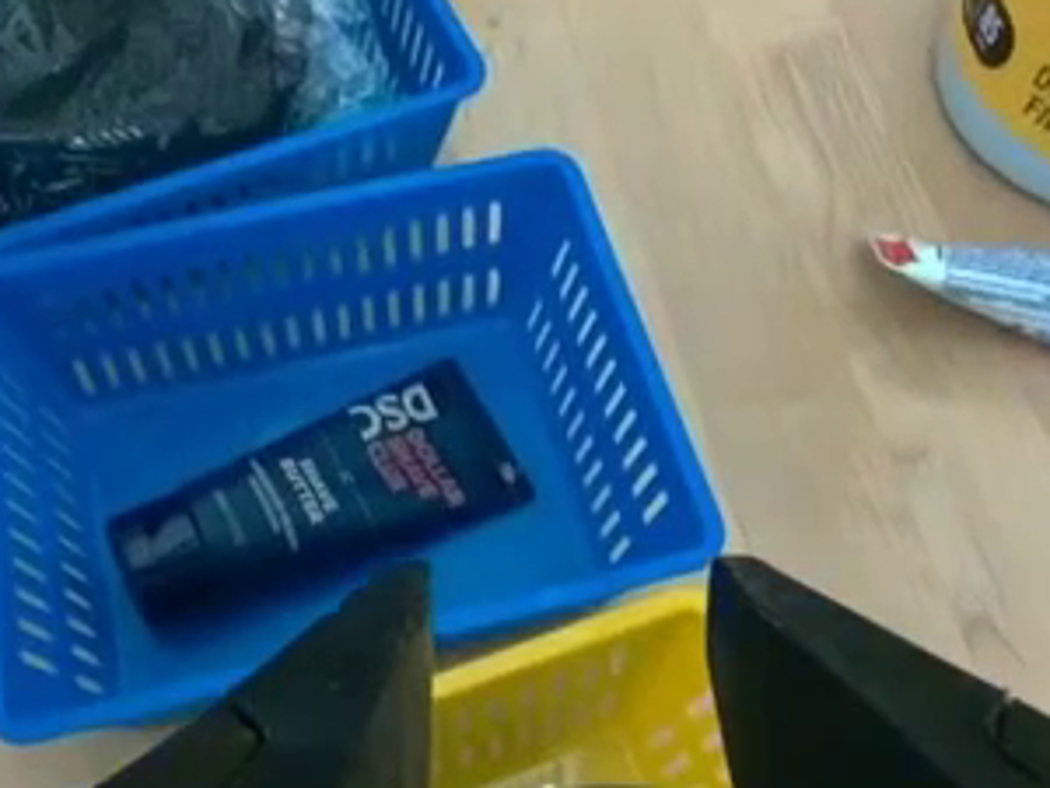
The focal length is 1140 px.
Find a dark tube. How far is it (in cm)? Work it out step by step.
Location: (313, 506)
Opposite edges: (128, 584), (494, 427)
Span in pixels = √((494 − 128)² + (584 − 427)²) = 398 px
Real span ≈ 10.0 cm
Depth = focal length × real span / span in pixels = 1140 × 10.0 / 398 = 28.6 cm
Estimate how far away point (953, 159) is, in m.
0.359
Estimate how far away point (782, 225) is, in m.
0.345
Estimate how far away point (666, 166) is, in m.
0.354
